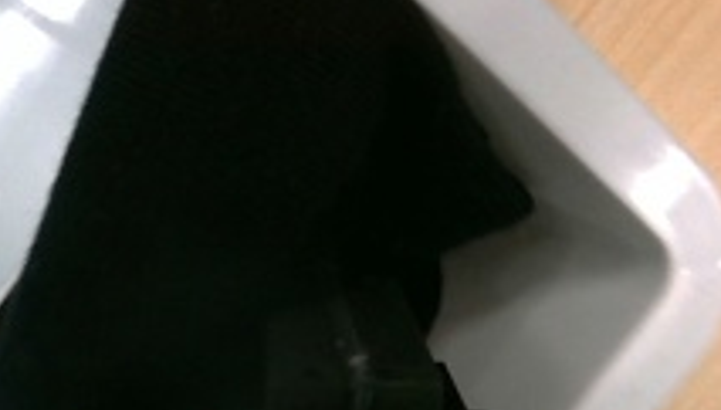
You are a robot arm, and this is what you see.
From the surface at (651, 326) to the surface at (526, 350) it is 0.7 inches.
The surface at (604, 371) lies at a distance from the surface at (519, 265) of about 0.8 inches.
Seen from the camera, the surface at (604, 371) lies at a depth of 3.4 inches.
The distance between the lens and the surface at (621, 11) is 7.0 inches.
The vector from the surface at (621, 11) to the surface at (675, 127) has a length of 1.2 inches.
The distance between the camera and the surface at (546, 120) comes out to 3.2 inches.
From the viewpoint of this photo, the surface at (519, 265) is 4.0 inches away.
